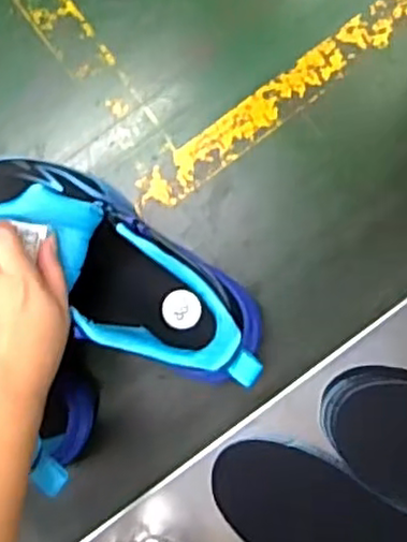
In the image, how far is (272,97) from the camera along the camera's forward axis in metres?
0.556

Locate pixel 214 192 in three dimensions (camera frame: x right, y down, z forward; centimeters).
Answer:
(0.8, -6.1, 55.7)

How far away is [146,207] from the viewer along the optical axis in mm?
558

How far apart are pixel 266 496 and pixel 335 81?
31.1 centimetres

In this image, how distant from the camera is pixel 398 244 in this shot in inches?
21.83

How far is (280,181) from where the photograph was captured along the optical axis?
0.558 meters

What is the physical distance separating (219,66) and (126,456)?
307mm

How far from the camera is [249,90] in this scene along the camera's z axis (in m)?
0.562

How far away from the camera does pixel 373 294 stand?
0.556 meters

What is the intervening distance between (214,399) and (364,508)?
0.421 feet

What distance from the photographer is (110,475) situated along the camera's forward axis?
0.547m

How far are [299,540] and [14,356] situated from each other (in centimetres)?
23.4

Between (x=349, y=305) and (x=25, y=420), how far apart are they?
0.869 ft

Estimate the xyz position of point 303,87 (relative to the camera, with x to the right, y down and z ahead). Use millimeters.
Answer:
(77, -143, 557)

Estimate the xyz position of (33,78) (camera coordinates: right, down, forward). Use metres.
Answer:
(-0.135, -0.153, 0.566)

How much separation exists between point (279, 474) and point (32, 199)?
0.250 metres

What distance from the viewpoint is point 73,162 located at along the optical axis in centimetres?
56.1

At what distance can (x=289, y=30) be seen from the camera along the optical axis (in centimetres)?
56.1
